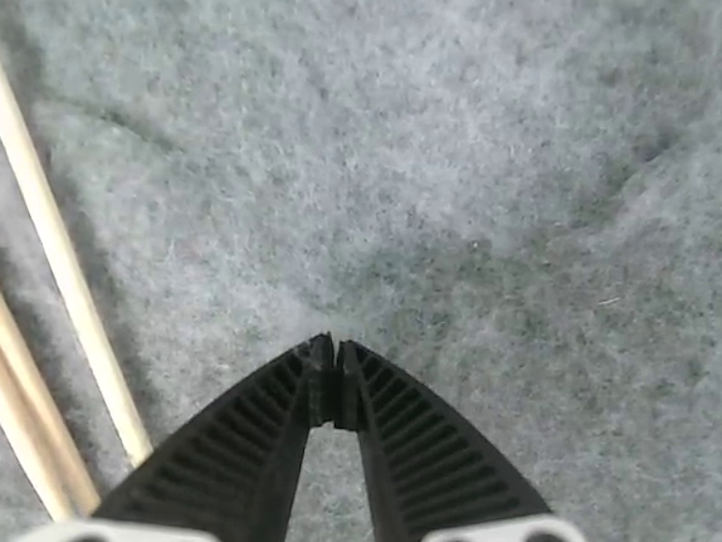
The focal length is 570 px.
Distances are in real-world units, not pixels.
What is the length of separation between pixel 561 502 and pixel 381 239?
85 mm

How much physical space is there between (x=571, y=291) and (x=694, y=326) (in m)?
0.034

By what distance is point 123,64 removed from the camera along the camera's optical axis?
134 mm

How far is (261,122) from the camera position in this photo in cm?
13.6

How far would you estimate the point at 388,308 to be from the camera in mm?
142

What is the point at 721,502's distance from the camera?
151mm

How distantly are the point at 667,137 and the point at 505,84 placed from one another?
0.043m

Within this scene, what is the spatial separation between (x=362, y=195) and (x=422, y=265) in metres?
0.023

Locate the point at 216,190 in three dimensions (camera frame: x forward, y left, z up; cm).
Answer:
(13.8, 3.5, 1.9)

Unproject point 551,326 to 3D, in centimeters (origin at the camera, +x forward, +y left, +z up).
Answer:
(14.4, -4.9, -1.4)

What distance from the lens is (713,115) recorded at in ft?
0.451

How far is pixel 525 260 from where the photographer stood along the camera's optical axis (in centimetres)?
14.1

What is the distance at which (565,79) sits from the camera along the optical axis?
0.449ft

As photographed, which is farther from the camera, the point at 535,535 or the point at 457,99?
the point at 457,99

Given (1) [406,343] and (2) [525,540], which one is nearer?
(2) [525,540]

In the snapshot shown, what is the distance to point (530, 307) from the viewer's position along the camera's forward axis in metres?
0.143

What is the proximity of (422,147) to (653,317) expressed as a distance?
0.074 m

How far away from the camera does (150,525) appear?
78 millimetres

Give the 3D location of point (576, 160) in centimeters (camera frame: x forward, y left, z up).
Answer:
(13.9, -5.4, 2.7)

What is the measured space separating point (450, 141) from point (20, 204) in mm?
103

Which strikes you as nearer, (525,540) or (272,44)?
(525,540)
